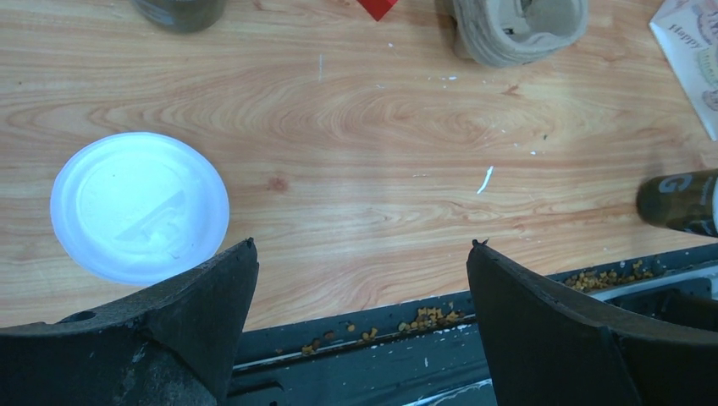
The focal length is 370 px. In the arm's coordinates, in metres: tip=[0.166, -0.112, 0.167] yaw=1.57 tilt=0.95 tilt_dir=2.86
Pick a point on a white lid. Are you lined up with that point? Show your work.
White lid: pixel (140, 202)
Going straight down, the gripper lands at: (290, 227)
Gap right in the image ≈ -0.100 m
Gap up in the image ≈ 0.018 m
Image right, in the arm's axes = (cos(yaw), sin(yaw)) = (cos(1.57), sin(1.57)) = (0.001, 1.000)
Image up, in the arm's axes = (-sin(yaw), cos(yaw)) = (-1.000, 0.001)
Move = gap right · image right + gap up · image up = -0.100 · (0.001, 1.000) + 0.018 · (-1.000, 0.001) = (-0.018, -0.100) m
Target = tip + move = (0.166, -0.112) + (-0.018, -0.100) = (0.148, -0.212) m
Distance to move = √((-0.018)² + (-0.100)²) = 0.102 m
Lined up (within 0.02 m)? 0.102 ≥ 0.02, so no
